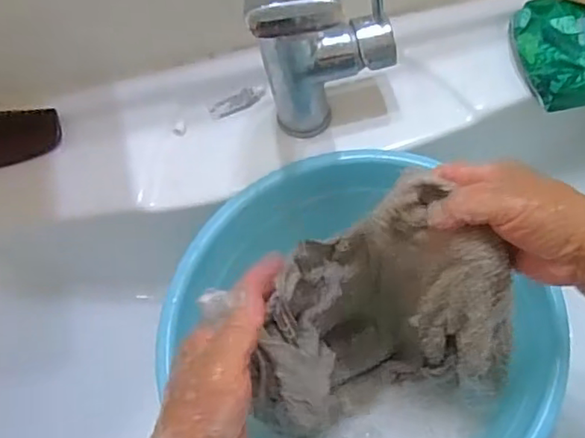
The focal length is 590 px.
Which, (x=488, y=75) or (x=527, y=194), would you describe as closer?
(x=527, y=194)

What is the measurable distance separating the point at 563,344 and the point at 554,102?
0.750 feet

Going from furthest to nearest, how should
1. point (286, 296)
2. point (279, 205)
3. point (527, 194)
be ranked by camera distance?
point (279, 205), point (286, 296), point (527, 194)

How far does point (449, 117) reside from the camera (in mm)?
552

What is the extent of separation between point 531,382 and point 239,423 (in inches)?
10.09

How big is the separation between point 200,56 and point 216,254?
0.200 meters

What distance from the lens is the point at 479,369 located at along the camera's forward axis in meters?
0.446

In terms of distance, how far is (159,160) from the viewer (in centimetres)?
57.8

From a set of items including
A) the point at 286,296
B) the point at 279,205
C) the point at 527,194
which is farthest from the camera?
the point at 279,205

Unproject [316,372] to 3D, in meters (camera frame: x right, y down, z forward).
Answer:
(0.021, 0.122, 0.468)

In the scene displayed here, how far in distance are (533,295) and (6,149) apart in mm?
481

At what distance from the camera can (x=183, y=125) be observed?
23.25 inches

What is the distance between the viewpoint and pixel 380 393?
0.562 metres

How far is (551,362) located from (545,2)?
0.348 m

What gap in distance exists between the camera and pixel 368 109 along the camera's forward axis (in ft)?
1.887

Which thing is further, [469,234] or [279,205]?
[279,205]

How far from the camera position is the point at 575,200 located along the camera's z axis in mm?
334

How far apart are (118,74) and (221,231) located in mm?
188

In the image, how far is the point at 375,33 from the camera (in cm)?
49.4

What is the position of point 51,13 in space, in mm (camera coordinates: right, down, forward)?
(-199, -177, 580)

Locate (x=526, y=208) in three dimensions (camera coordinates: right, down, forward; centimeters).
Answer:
(14.0, -0.6, 33.2)

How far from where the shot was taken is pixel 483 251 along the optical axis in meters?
0.370

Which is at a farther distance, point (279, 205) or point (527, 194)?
point (279, 205)
